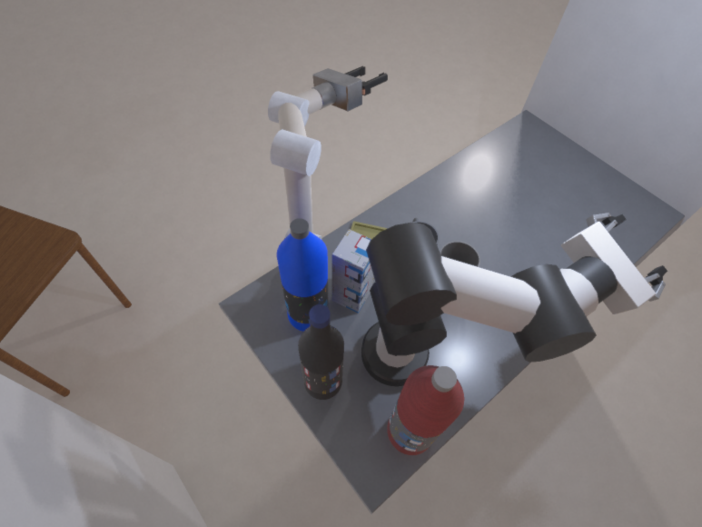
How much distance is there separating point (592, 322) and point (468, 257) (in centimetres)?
114.4

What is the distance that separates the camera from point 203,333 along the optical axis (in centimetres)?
176.1

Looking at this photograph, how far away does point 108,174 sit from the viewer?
86.02 inches

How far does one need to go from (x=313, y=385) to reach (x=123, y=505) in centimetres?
44.9

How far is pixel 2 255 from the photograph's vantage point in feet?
4.54

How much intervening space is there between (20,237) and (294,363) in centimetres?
110.4

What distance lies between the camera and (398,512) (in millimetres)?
1456

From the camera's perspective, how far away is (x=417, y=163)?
90.41 inches

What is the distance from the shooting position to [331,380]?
785mm

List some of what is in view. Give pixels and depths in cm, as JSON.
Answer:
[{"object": "bottle", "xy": [302, 273], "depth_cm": 75.2}, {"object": "box", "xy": [351, 272], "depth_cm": 85.1}]

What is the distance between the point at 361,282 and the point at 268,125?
5.864ft

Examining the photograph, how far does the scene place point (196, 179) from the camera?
2186mm

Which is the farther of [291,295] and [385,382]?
[385,382]

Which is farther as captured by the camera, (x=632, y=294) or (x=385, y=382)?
(x=385, y=382)

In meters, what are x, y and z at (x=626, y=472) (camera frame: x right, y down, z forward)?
(0.937, 0.713, 1.545)

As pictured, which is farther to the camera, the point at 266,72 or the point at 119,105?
the point at 266,72

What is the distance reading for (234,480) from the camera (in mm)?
1487

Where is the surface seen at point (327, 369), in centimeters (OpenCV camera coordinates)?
(-3.8, 17.2, 73.2)
